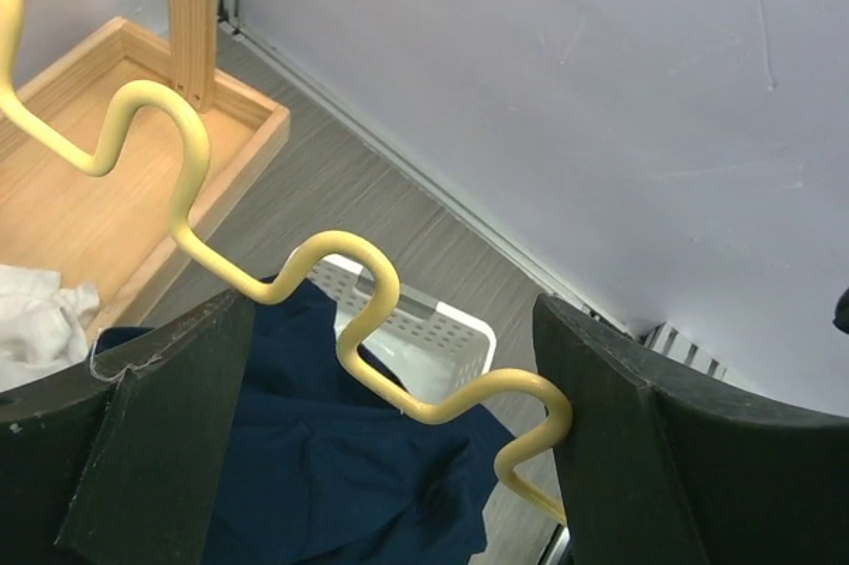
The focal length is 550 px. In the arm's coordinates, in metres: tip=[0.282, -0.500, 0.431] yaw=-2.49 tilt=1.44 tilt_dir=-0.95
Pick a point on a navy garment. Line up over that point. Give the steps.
Navy garment: pixel (339, 488)
Going straight down, the gripper lands at: (307, 455)
Gap right in the image ≈ 0.023 m
Gap up in the image ≈ -0.015 m
Image right, in the arm's axes = (cos(yaw), sin(yaw)) = (cos(-2.49), sin(-2.49)) = (-0.795, -0.606)
Image up, in the arm's axes = (-sin(yaw), cos(yaw)) = (0.606, -0.795)
Move = gap right × image right + gap up × image up = 0.023 × (-0.795, -0.606) + (-0.015) × (0.606, -0.795) = (-0.027, -0.002) m
Target = tip + move = (0.282, -0.500) + (-0.027, -0.002) = (0.255, -0.502) m
Distance to move = √((-0.027)² + (-0.002)²) = 0.027 m
Lined up before moving (within 0.02 m)? 0.027 ≥ 0.02, so no
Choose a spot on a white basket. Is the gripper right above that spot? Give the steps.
White basket: pixel (436, 347)
Going straight down, the gripper lands at: (307, 455)
Gap right in the image ≈ 0.137 m
Gap up in the image ≈ 0.143 m
Image right, in the arm's axes = (cos(yaw), sin(yaw)) = (cos(-2.49), sin(-2.49)) = (-0.795, -0.606)
Image up, in the arm's axes = (-sin(yaw), cos(yaw)) = (0.606, -0.795)
Move = gap right × image right + gap up × image up = 0.137 × (-0.795, -0.606) + 0.143 × (0.606, -0.795) = (-0.022, -0.197) m
Target = tip + move = (0.282, -0.500) + (-0.022, -0.197) = (0.260, -0.697) m
Distance to move = √((-0.022)² + (-0.197)²) = 0.198 m
Lined up (within 0.02 m)? 0.198 ≥ 0.02, so no
